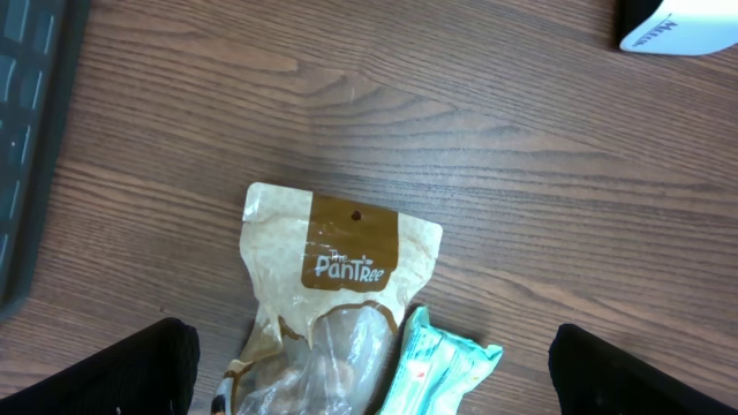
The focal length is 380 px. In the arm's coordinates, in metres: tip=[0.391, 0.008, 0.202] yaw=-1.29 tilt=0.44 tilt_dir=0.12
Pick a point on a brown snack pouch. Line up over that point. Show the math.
Brown snack pouch: pixel (339, 255)
Where the gripper would land: (351, 253)
Offset right in the image ~ -0.009 m
Offset up in the image ~ -0.001 m
Image right, in the arm's axes = (cos(yaw), sin(yaw)) = (cos(-1.29), sin(-1.29)) = (0.277, -0.961)
Image up, in the arm's axes = (-sin(yaw), cos(yaw)) = (0.961, 0.277)
Move = offset right * image right + offset up * image up = -0.009 * (0.277, -0.961) + (-0.001) * (0.961, 0.277) = (-0.003, 0.008) m
Target = tip + move = (0.391, 0.008) + (-0.003, 0.008) = (0.388, 0.016) m
Distance to move = sqrt((-0.003)**2 + 0.008**2) = 0.009 m
Lined up already (within 0.02 m)? 0.009 < 0.02, so yes
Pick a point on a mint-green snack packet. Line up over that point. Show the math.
Mint-green snack packet: pixel (446, 363)
Where the gripper would land: (351, 253)
Offset right in the image ~ 0.071 m
Offset up in the image ~ -0.083 m
Image right, in the arm's axes = (cos(yaw), sin(yaw)) = (cos(-1.29), sin(-1.29)) = (0.277, -0.961)
Image up, in the arm's axes = (-sin(yaw), cos(yaw)) = (0.961, 0.277)
Move = offset right * image right + offset up * image up = 0.071 * (0.277, -0.961) + (-0.083) * (0.961, 0.277) = (-0.060, -0.091) m
Target = tip + move = (0.391, 0.008) + (-0.060, -0.091) = (0.331, -0.083) m
Distance to move = sqrt((-0.060)**2 + (-0.091)**2) = 0.109 m
Lined up already (within 0.02 m)? 0.109 >= 0.02, so no
